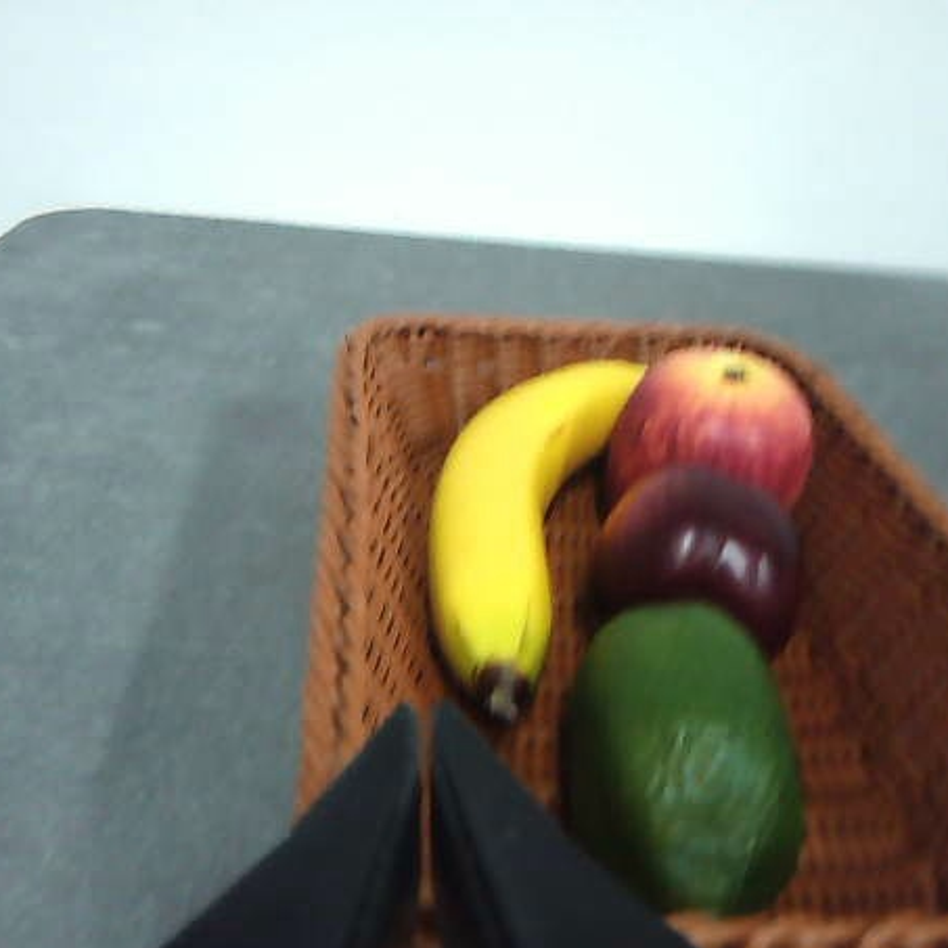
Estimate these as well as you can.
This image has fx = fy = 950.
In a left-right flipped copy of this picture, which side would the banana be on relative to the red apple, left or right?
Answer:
right
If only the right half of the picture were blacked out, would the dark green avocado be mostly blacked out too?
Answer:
yes
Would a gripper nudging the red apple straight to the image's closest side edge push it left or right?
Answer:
right
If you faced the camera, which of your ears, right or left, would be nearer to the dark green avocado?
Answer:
left
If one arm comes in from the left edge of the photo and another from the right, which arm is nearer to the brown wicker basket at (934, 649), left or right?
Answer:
right
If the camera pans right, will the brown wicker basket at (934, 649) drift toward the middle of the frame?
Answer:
yes
